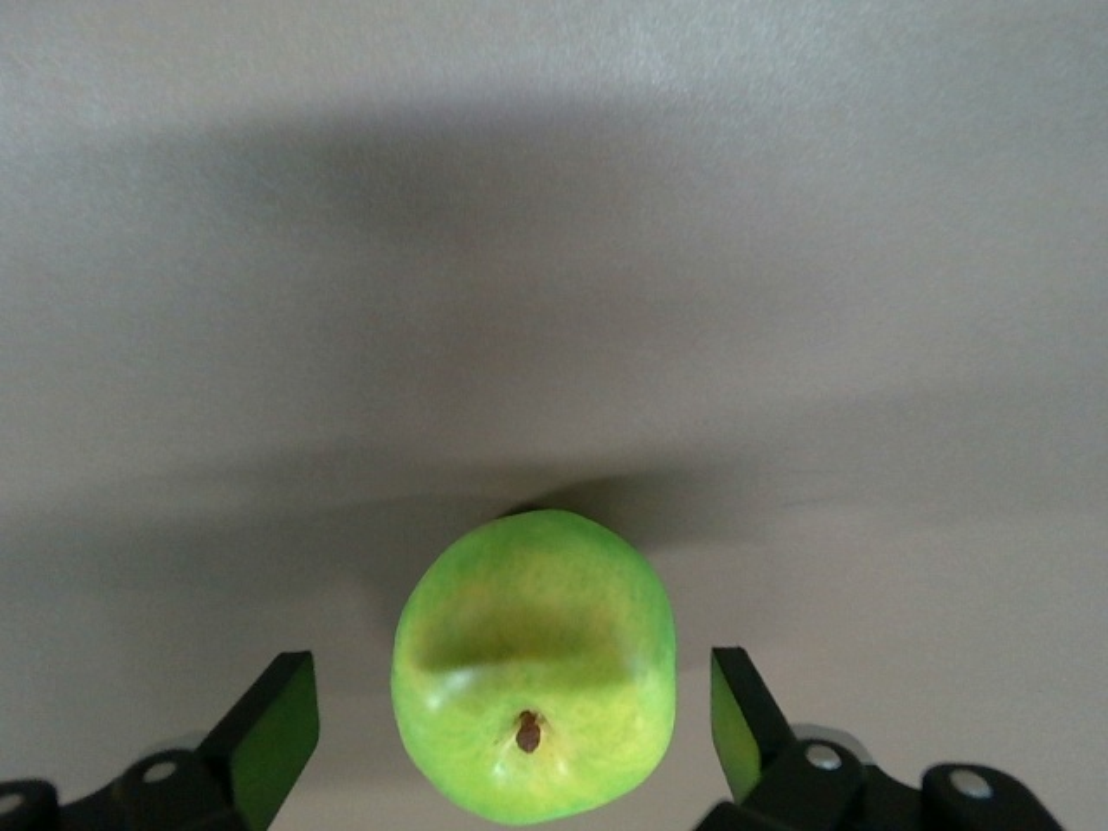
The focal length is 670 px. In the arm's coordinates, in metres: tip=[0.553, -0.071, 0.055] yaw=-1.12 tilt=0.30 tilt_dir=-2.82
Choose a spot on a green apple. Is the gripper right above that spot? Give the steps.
Green apple: at (537, 667)
Going straight down, the gripper lands at: (514, 662)
Offset right in the picture ~ 0.005 m
Offset up in the picture ~ 0.000 m
Picture right, in the arm's axes = (cos(yaw), sin(yaw)) = (cos(-1.12), sin(-1.12)) = (0.436, -0.900)
Picture up, in the arm's axes = (-sin(yaw), cos(yaw)) = (0.900, 0.436)
Move = offset right * picture right + offset up * picture up = 0.005 * (0.436, -0.900) + 0.000 * (0.900, 0.436) = (0.002, -0.005) m
Goal = tip + move = (0.553, -0.071) + (0.002, -0.005) = (0.555, -0.076) m
Length of the move = sqrt(0.002**2 + (-0.005)**2) = 0.005 m
Lined up (within 0.02 m)? 0.005 < 0.02, so yes
